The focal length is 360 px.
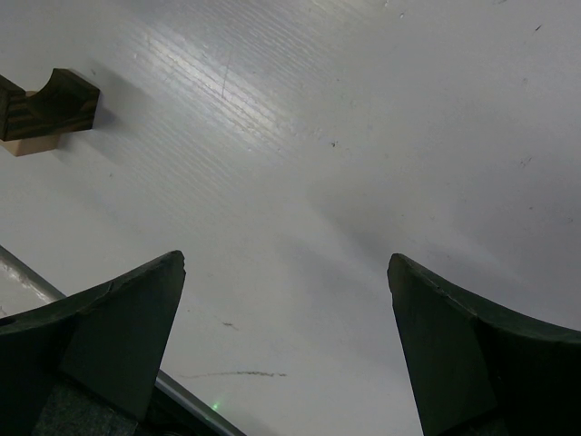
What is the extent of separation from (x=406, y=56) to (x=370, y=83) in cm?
2.0

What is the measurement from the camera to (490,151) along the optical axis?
6.97 inches

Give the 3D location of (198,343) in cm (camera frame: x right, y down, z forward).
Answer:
(-8.0, 10.2, 28.4)

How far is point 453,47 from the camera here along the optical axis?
167mm

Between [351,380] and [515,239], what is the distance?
0.472 feet

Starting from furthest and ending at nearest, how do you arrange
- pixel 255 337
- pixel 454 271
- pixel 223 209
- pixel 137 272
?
pixel 255 337 → pixel 223 209 → pixel 454 271 → pixel 137 272

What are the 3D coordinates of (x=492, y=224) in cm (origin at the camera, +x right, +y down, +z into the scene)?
(10.3, 0.5, 18.9)

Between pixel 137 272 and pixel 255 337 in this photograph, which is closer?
pixel 137 272

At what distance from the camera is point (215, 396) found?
0.985ft

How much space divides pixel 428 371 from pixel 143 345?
8.7 centimetres

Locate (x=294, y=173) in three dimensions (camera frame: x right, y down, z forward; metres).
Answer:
(-0.002, -0.025, 0.212)

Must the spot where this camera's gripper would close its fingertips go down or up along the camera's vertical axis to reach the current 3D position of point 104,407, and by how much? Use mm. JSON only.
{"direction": "down", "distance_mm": 31}

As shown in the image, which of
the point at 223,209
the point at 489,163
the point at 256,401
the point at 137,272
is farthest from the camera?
the point at 256,401

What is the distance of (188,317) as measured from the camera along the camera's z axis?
0.911ft

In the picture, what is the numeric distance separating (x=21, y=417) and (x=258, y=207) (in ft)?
0.55

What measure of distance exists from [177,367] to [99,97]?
0.22m

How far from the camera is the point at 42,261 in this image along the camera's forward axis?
0.31 meters

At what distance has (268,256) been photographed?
23.7cm

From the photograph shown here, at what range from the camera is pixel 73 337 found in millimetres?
78

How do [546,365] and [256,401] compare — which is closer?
[546,365]

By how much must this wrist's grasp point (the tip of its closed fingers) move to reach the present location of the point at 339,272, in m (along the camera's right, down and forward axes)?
(0.032, 0.017, 0.076)

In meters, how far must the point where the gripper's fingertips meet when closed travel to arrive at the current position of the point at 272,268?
0.09

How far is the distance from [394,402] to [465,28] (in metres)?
0.23

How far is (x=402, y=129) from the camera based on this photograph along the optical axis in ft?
0.61

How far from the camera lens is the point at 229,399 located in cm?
29.6

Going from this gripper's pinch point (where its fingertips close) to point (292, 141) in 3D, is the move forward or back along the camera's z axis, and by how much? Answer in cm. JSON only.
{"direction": "forward", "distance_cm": 5.6}

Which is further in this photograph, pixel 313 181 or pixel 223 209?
pixel 223 209
